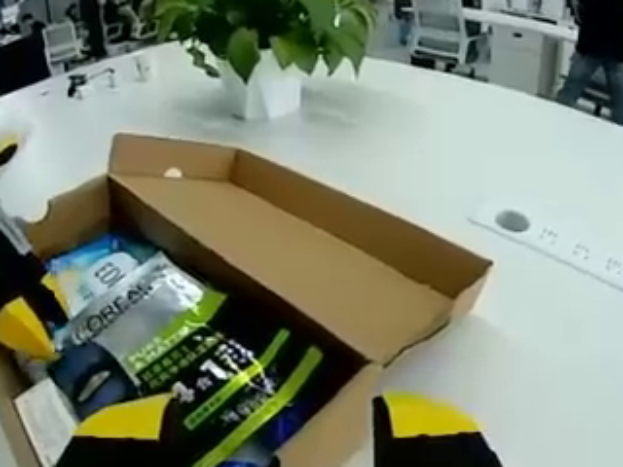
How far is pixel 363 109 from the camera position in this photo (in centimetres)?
72.1

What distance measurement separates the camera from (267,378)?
0.192 metres

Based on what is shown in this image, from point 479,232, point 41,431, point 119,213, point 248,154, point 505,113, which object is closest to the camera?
point 41,431

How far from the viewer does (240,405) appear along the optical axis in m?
0.182

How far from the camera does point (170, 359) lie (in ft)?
0.692

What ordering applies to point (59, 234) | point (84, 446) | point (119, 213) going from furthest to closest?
point (119, 213) → point (59, 234) → point (84, 446)

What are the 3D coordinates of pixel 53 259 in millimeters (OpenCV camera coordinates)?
(-229, 25, 315)

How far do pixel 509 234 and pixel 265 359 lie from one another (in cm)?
31.0

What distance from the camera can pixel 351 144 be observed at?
0.588 metres

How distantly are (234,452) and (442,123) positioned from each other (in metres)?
0.630

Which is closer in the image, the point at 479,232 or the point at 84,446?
the point at 84,446

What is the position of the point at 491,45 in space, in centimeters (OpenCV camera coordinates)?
(136.3, -136.6, 260.7)

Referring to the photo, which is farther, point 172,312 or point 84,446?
point 172,312

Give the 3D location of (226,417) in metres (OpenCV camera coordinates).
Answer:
(-0.038, 0.087, 0.178)

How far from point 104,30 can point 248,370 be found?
6.154m

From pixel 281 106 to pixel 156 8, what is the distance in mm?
273

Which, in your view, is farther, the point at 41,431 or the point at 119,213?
the point at 119,213

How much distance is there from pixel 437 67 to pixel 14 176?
3.257 meters

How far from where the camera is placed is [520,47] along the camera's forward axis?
8.066 ft

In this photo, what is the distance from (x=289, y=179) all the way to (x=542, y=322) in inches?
10.63

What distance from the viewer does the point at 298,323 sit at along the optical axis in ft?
0.674

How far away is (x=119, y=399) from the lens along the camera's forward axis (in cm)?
19.0

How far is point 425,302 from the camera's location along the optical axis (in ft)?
0.926
